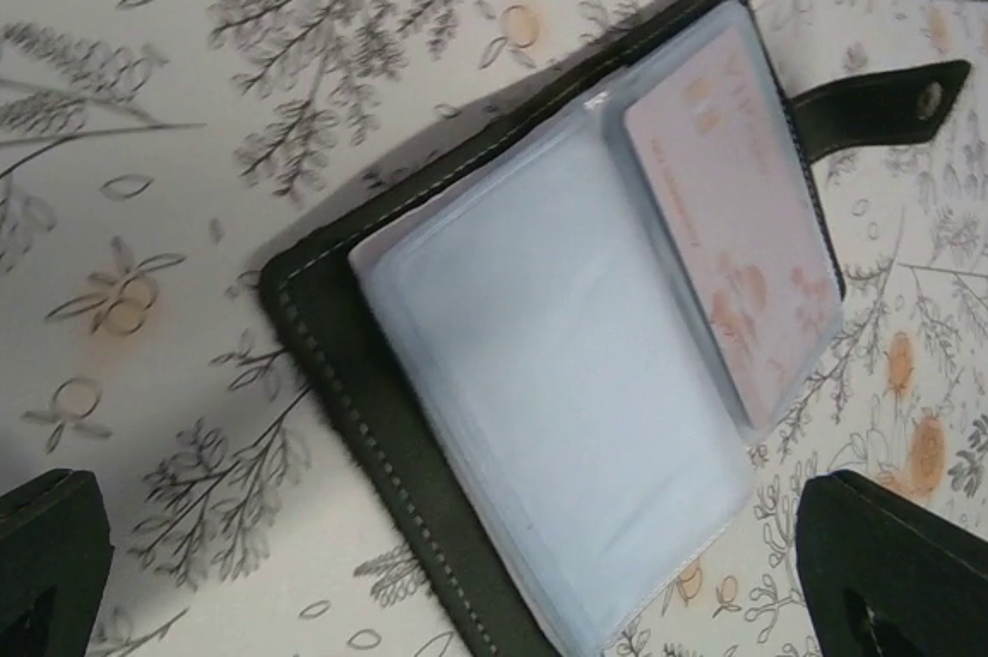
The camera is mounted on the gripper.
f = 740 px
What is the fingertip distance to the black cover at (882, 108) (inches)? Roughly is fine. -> 7 inches
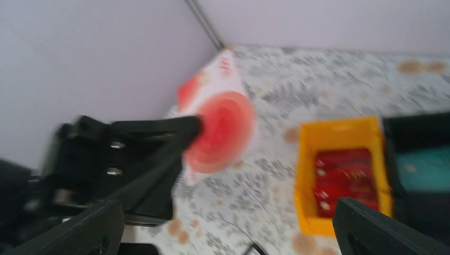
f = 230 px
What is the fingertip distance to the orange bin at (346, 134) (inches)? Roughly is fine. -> 14 inches
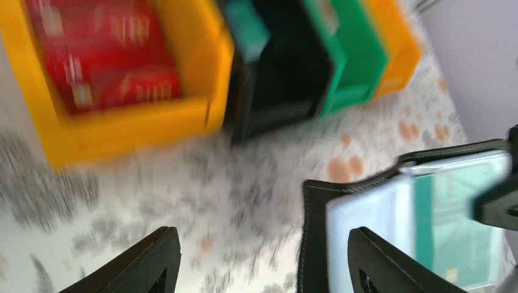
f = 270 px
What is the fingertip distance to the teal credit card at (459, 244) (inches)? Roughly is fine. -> 6 inches
